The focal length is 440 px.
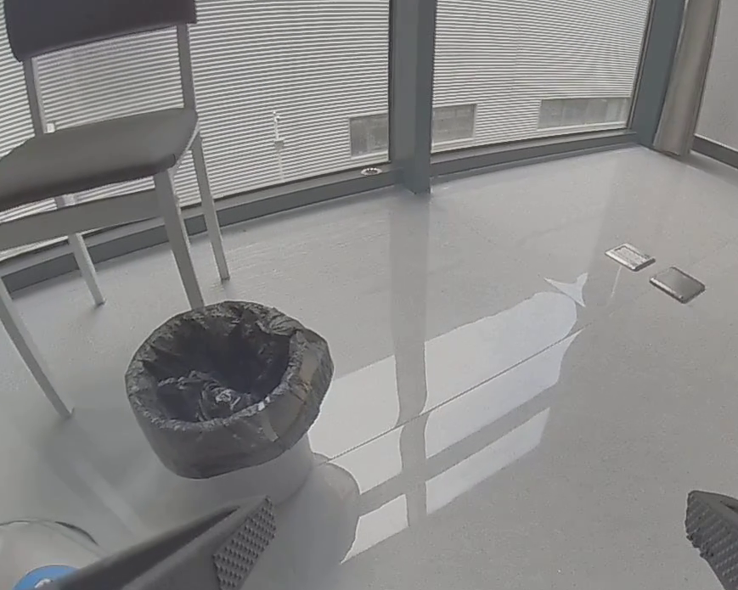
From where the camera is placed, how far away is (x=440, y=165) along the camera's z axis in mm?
1586

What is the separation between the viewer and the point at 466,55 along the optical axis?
148.0 cm

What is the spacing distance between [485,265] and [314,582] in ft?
2.788

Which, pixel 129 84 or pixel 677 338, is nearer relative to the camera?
pixel 677 338

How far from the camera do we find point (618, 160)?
182.5 centimetres

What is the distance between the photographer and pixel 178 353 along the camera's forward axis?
1.985 feet

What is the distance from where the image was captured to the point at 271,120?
4.399 ft

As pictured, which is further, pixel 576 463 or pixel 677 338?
pixel 677 338

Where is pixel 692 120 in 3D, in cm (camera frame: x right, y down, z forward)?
(163.3, -91.9, 176.9)

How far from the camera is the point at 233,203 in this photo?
1.362m

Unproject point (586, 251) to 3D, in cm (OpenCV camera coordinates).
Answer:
(62.5, -12.6, 116.7)

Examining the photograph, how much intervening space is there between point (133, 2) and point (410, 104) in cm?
86.8

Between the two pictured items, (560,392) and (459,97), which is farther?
(459,97)

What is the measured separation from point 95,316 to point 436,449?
87.6 cm

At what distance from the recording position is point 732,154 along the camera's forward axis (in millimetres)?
1790

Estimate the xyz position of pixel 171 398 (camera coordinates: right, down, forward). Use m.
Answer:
(-0.260, 0.132, 0.561)

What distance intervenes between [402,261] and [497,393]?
0.495 metres

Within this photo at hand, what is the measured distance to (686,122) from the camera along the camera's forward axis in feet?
5.850

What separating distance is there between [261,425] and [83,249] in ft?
2.655

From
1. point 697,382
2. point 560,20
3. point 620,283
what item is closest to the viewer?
point 697,382

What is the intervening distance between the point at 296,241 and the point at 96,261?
0.593 m

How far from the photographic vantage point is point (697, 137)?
1943mm

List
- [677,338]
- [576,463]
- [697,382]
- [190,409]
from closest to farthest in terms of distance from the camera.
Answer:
1. [190,409]
2. [576,463]
3. [697,382]
4. [677,338]
